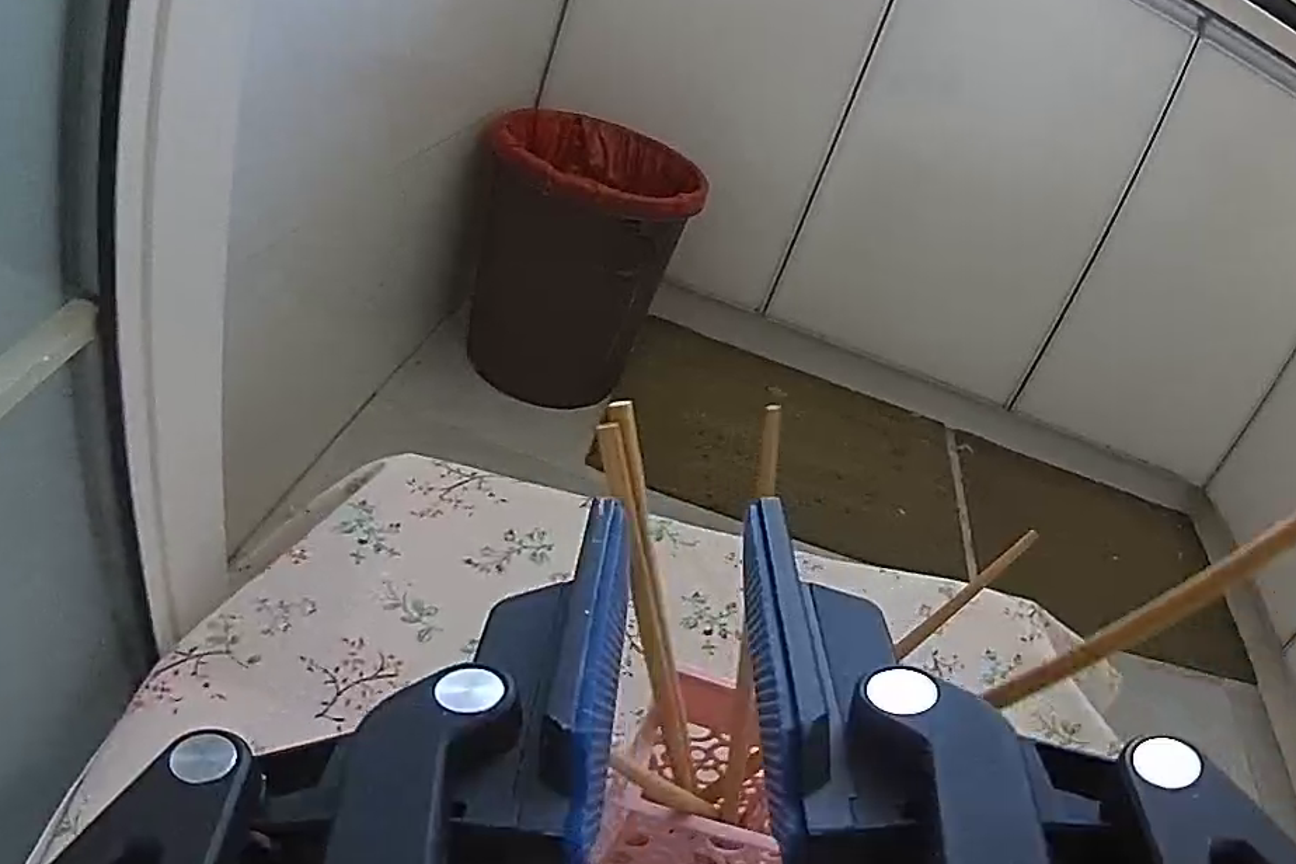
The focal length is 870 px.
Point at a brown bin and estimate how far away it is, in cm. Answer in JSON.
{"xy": [586, 218], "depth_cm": 91.0}
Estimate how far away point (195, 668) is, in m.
0.341
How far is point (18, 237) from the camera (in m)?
0.217
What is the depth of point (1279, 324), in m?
1.109
